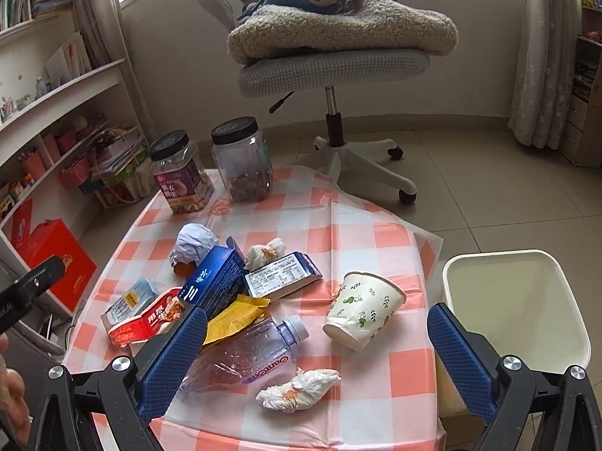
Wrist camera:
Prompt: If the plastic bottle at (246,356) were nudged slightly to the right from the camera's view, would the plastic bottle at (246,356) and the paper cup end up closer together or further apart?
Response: closer together

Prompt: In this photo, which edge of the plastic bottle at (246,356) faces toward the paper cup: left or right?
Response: right

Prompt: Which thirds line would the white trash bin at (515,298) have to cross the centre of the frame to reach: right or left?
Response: left

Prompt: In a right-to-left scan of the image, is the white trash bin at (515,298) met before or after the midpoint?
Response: before

